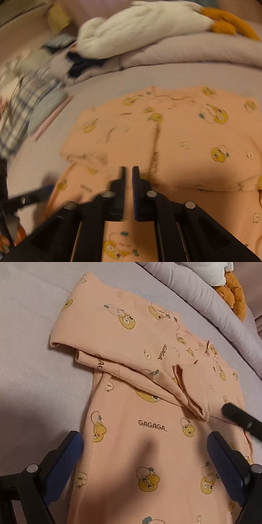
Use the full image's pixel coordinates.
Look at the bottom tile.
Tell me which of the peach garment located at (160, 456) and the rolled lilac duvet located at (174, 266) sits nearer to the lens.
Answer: peach garment
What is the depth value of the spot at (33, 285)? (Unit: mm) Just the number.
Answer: 159
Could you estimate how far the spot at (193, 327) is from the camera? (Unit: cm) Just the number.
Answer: 36.5
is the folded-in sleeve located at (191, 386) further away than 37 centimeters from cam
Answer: No
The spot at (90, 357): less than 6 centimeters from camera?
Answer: No
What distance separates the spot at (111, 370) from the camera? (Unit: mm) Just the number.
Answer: 163
